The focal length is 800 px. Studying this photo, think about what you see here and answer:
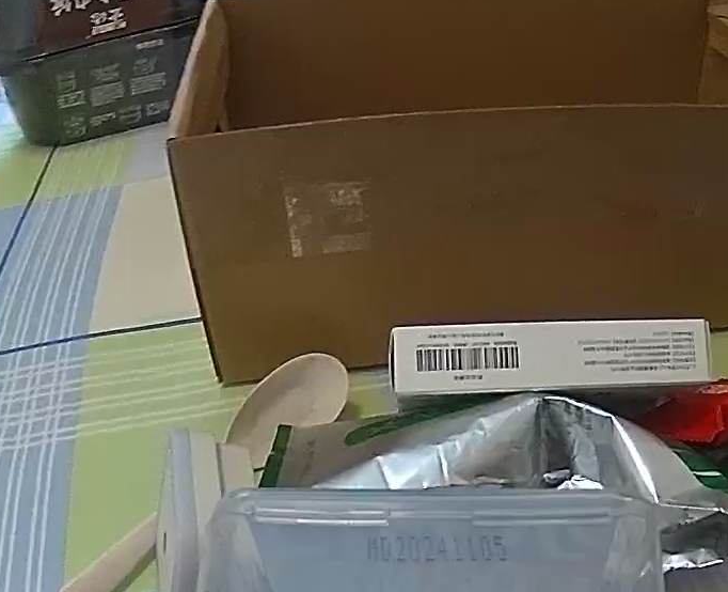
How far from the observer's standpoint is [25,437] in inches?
13.91

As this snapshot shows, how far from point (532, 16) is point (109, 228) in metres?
0.303

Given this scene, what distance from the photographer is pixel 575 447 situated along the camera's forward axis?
270 millimetres

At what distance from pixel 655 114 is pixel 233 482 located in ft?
0.712

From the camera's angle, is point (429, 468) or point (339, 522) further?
point (429, 468)

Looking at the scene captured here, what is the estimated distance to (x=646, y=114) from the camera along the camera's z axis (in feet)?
1.000

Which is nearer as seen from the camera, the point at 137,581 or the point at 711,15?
the point at 137,581

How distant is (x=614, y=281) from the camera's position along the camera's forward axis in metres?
0.358

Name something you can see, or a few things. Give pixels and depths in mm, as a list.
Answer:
- wooden spoon (290, 395): 341 mm
- open cardboard box (523, 188): 322 mm
- red packet (725, 406): 293 mm
- white carton (551, 359): 283 mm
- dark Hongli carton (91, 28): 552 mm
- foil pouch (535, 464): 270 mm

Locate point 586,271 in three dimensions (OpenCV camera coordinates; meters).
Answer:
(0.100, -0.012, 0.352)

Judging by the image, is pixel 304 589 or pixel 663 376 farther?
pixel 663 376

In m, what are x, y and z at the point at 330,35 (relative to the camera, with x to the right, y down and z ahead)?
(-0.023, -0.165, 0.484)

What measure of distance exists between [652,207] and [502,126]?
8.3 centimetres

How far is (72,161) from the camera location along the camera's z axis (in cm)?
59.0

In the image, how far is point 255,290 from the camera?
13.40 inches

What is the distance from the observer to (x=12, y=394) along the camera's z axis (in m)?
0.379

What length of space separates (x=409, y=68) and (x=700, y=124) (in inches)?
9.25

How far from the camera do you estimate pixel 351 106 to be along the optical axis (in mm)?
515
